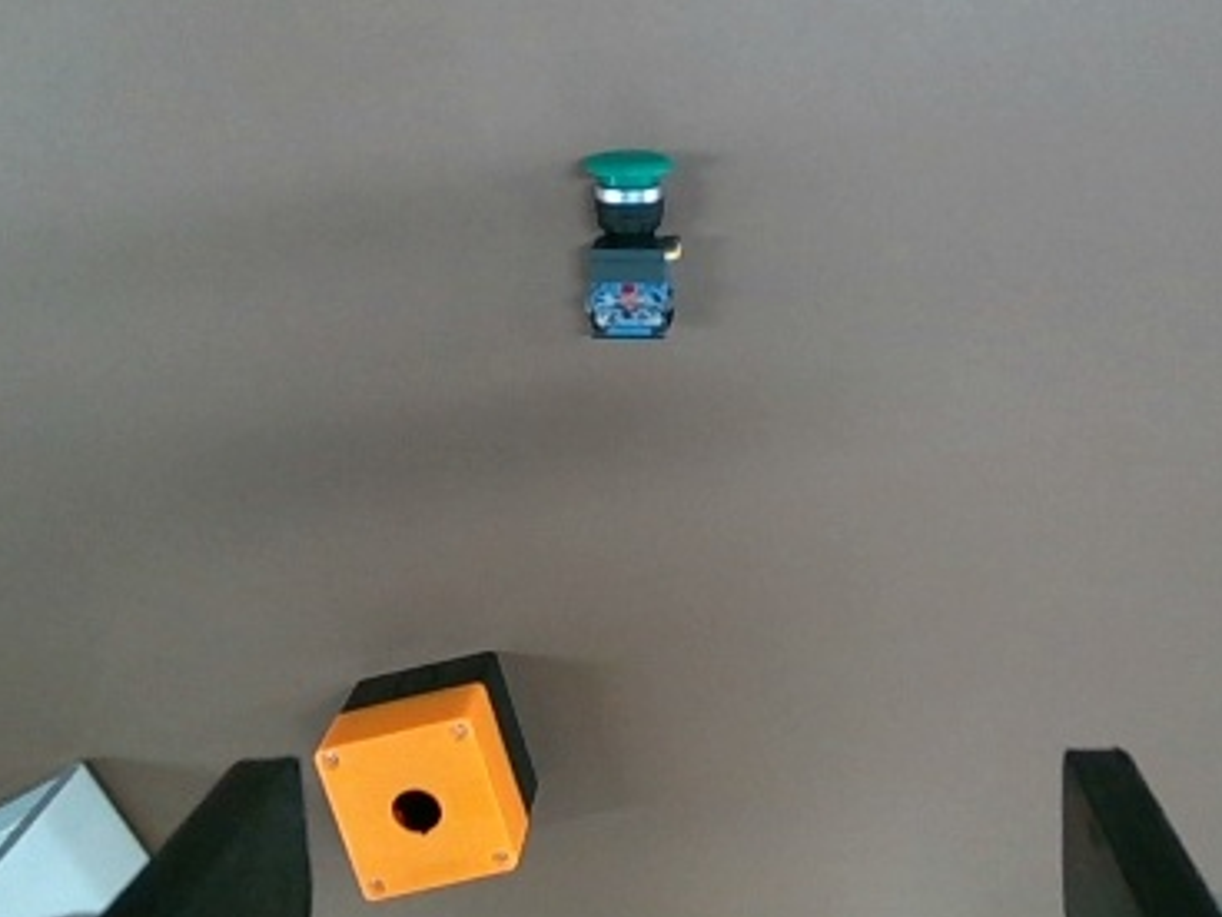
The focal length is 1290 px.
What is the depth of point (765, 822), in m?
0.642
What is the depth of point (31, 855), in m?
0.562
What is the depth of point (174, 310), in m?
0.578
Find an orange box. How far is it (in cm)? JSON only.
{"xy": [426, 775], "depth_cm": 56.4}
